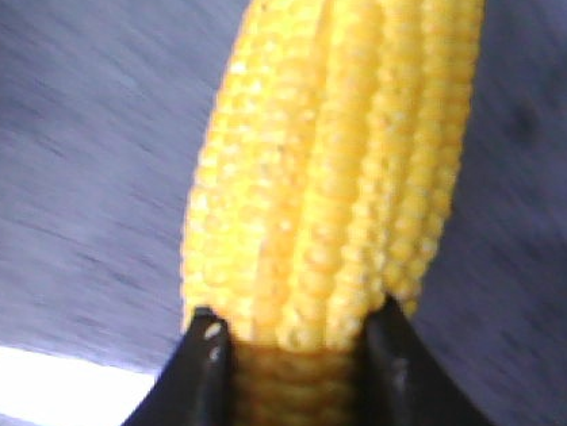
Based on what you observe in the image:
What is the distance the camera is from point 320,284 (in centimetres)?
9.9

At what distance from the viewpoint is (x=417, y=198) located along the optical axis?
106 millimetres

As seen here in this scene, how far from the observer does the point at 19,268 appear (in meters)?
0.209

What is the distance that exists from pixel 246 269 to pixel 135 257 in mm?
108

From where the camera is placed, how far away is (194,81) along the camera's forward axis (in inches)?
7.98

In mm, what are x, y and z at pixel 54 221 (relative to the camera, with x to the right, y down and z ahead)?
(-72, 2, 208)

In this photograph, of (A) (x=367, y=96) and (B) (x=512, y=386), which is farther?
(B) (x=512, y=386)

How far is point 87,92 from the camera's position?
210 millimetres

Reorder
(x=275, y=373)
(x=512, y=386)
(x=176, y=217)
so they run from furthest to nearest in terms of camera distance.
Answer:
1. (x=176, y=217)
2. (x=512, y=386)
3. (x=275, y=373)

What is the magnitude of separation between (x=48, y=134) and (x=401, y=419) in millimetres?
167

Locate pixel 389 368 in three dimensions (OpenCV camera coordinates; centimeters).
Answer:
(1.4, 2.0, 8.7)

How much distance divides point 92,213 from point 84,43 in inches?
2.17

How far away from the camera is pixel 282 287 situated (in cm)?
10.0

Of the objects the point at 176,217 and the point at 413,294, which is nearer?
the point at 413,294

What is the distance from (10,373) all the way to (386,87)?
15.8 centimetres

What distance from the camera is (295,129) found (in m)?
0.103

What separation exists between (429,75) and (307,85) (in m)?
0.021

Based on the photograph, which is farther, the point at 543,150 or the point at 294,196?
the point at 543,150

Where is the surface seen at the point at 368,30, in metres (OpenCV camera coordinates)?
(0.014, -0.029, 0.104)

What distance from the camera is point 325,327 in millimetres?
100

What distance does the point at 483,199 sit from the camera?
0.177m

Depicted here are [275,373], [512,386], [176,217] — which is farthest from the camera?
[176,217]
